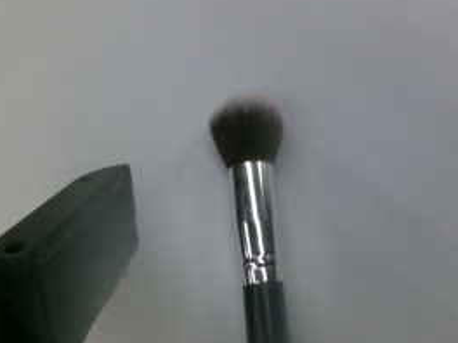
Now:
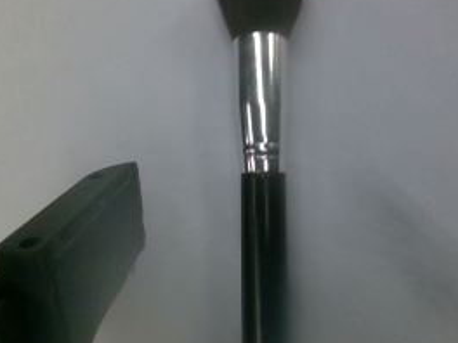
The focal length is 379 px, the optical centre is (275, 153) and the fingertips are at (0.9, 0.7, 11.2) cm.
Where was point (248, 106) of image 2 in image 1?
[246, 224]
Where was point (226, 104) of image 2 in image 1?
[225, 226]
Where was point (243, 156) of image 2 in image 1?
[244, 270]
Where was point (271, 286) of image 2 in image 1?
out of view
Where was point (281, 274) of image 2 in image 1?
out of view
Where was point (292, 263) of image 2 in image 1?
out of view
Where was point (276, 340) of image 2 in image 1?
out of view
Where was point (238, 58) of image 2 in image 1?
[233, 184]
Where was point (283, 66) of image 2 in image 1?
[272, 188]
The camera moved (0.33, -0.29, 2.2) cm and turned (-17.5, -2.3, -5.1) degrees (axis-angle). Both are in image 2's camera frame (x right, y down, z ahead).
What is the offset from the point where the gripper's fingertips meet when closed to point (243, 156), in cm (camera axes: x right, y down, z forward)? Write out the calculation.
Same point in image 1: (244, 270)
Lens distortion: small, but the point shifts too little to triangulate reliably
Estimated depth ≈ 13.9 cm
Right of the camera = (x − centre x) × depth / focal length = (243 − 275) × 13.9 / 379 = -1.2 cm
Down from the camera = (y − centre y) × depth / focal length = (156 − 153) × 13.9 / 379 = 0.1 cm
From the fingertips = (right, down, depth) − fingertips = (-1.2, 0.1, 13.9) − (0.9, 0.7, 11.2) = (-2.1, -0.6, 2.7) cm
Between the fingers? no
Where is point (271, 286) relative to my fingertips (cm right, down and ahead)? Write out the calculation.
Same point in image 1: out of view, so can't triangulate
Estimated depth ≈ 13.0 cm
Right of the camera = (x − centre x) × depth / focal length = (271 − 275) × 13.0 / 379 = -0.1 cm
Down from the camera = (y − centre y) × depth / focal length = (286 − 153) × 13.0 / 379 = 4.6 cm
From the fingertips = (right, down, depth) − fingertips = (-0.1, 4.6, 13.0) − (0.9, 0.7, 11.2) = (-1.0, 3.9, 1.8) cm
Between the fingers? no
